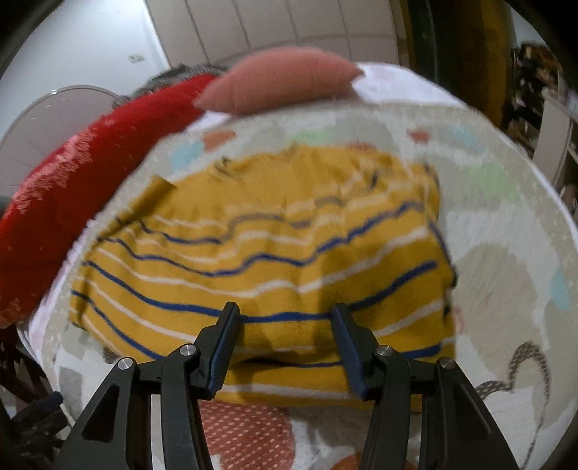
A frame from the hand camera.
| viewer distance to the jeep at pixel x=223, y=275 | not in this picture |
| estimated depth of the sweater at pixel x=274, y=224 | 6.8 inches |
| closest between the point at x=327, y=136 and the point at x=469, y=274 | the point at x=469, y=274 |
